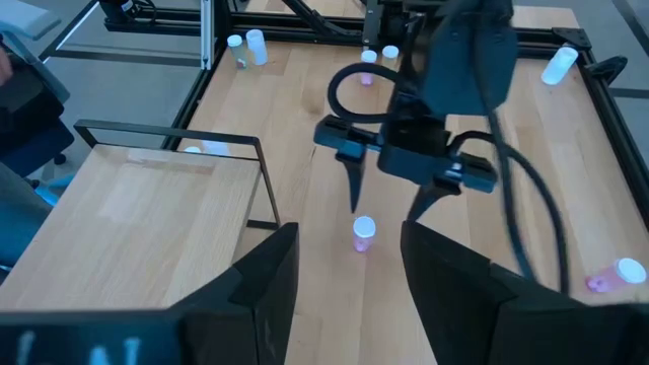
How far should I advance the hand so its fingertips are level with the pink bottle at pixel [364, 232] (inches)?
10.1 in

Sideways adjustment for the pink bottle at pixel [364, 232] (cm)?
right by 4.1 cm

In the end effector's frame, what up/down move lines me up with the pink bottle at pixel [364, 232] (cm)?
down by 14.5 cm

